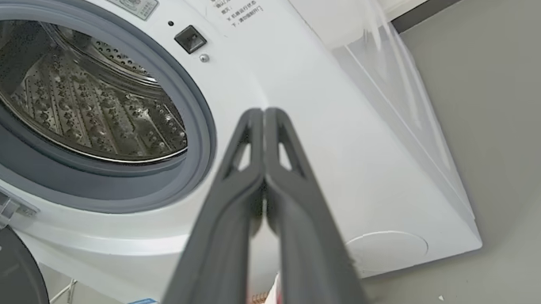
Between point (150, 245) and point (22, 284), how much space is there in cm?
18.4

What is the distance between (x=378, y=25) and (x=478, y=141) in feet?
0.850

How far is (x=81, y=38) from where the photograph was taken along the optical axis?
81.0 cm

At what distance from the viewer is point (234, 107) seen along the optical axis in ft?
1.319

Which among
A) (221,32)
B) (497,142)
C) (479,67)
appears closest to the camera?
(221,32)

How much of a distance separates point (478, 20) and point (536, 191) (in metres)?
0.431

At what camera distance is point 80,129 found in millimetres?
756

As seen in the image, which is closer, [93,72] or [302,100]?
[302,100]

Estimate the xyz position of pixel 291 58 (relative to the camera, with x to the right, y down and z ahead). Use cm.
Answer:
(1.8, -8.1, 33.0)

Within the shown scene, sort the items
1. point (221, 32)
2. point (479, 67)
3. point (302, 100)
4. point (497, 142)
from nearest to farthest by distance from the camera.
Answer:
point (221, 32), point (302, 100), point (497, 142), point (479, 67)

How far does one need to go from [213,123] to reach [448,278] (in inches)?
15.96

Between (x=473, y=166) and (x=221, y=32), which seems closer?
(x=221, y=32)

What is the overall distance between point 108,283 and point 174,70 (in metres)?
0.492

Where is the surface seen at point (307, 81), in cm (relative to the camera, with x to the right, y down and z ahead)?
(3.3, -6.4, 34.8)

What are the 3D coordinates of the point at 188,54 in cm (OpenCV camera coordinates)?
(-7.7, -9.2, 35.4)

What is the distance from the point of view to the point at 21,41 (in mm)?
666

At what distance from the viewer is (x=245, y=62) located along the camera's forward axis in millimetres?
338

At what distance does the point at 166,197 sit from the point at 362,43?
0.323 metres

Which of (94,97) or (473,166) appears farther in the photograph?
(94,97)

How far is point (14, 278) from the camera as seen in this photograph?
0.561 metres

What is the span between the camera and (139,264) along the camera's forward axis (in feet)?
2.091

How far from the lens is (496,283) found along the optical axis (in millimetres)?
536

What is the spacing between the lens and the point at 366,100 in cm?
36.5
